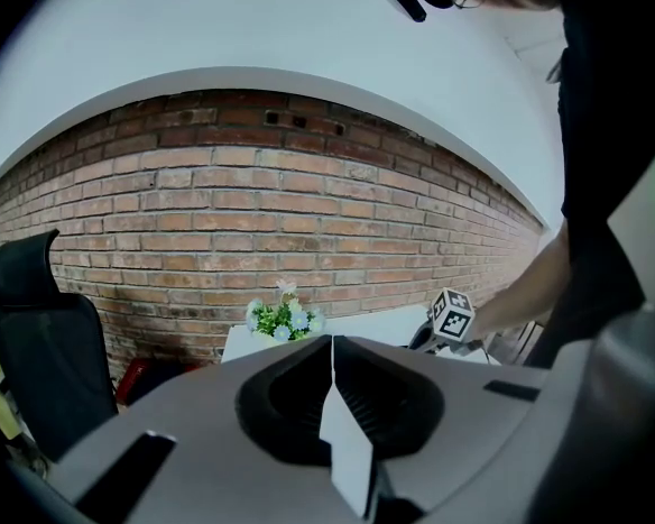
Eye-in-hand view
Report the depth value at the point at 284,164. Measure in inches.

16.6 in.

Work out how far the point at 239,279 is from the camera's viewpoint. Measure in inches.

19.1 in.

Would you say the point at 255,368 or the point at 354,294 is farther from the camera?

The point at 354,294.

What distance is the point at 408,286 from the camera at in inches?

27.7 in.

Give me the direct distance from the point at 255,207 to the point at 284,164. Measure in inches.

5.7 in.

